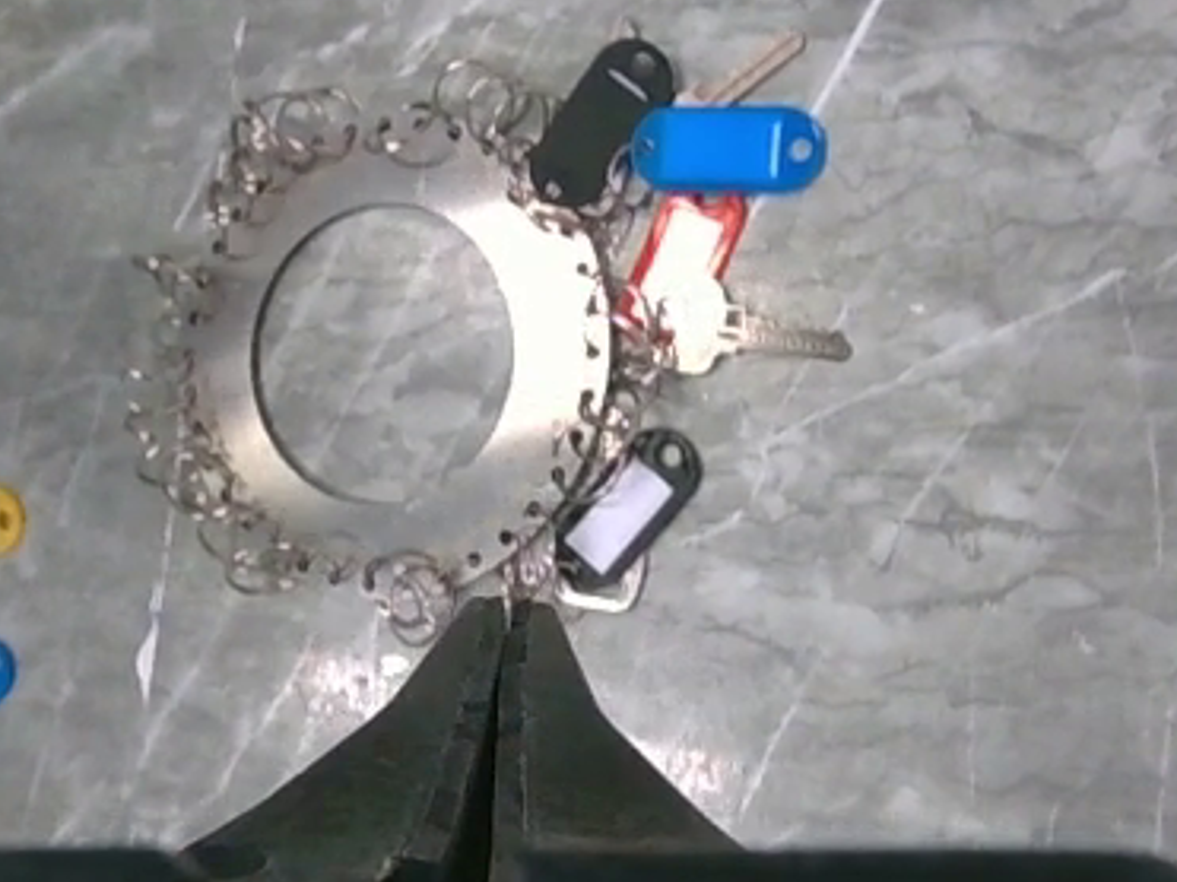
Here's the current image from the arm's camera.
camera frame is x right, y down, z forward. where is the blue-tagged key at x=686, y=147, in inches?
[1.4, -3.3, 12.6]

